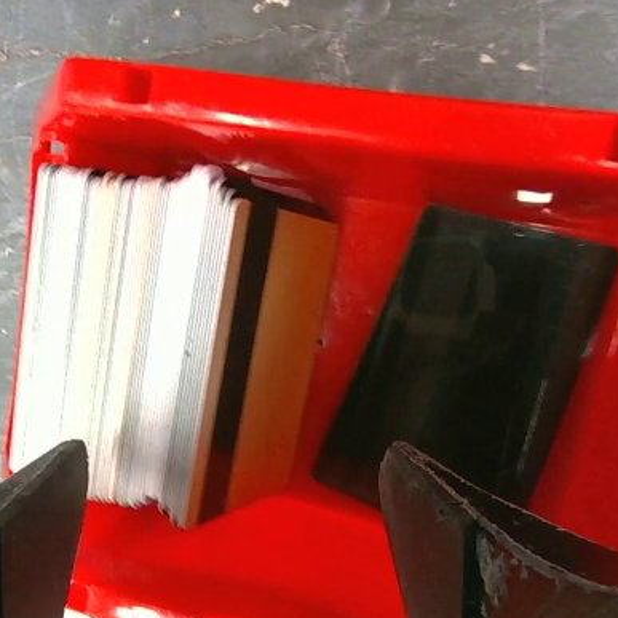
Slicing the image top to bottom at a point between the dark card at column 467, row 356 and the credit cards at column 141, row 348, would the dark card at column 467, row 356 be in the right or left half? right
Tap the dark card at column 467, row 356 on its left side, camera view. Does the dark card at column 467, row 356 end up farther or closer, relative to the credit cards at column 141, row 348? farther
